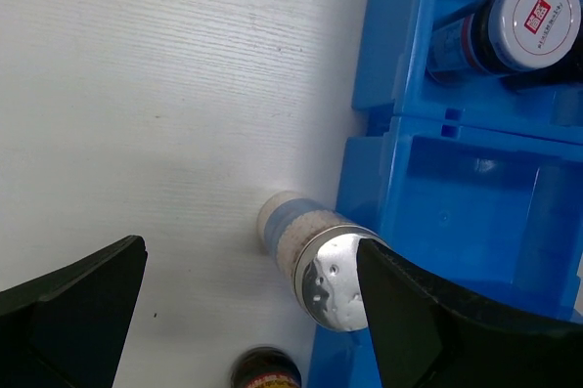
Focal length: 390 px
side shift to align with the bottle near column 522, row 28 (metres):
right by 0.176
fingertip plane to the bottle near column 522, row 28 (metres):
0.168
